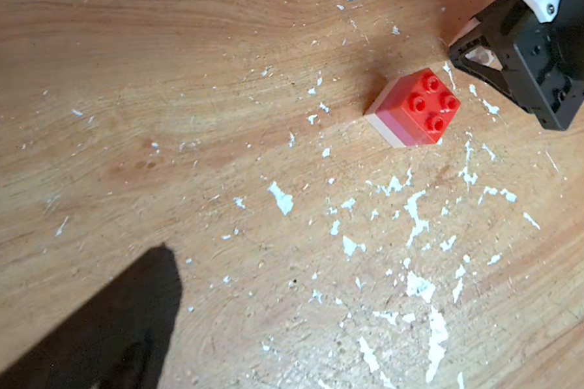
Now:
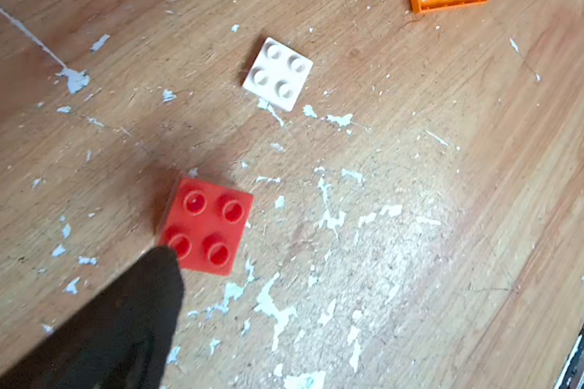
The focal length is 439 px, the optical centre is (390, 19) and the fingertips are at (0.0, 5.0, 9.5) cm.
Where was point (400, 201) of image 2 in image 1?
[516, 192]
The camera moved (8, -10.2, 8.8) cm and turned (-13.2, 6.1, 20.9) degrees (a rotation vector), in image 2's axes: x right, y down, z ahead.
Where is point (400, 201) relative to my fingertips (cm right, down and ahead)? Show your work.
In image 1: (516, 192)
Lens distortion: small
Without the rotation = (516, 192) rotated by (13.2, -6.1, -20.9) degrees = (494, 39)
Disparity in y = 39 - 201 = -162 px
Pixels from centre = 39 - 19 = 20 px
Depth = (focal length · move down - pixels from centre · move ahead) / disparity = (439 · (-10.2) - 20 · 8.8) / (-162) = (-4477.8 - 176) / (-162) = -4653.8 / (-162) = 28.7 cm
Right of the camera ≈ 0.7 cm
Down from the camera ≈ 11.2 cm
Offset = (right, down, depth) - fingertips = (0.7, 11.2, 28.7) - (0.0, 5.0, 9.5) = (0.7, 6.2, 19.2) cm
Between the fingers? no
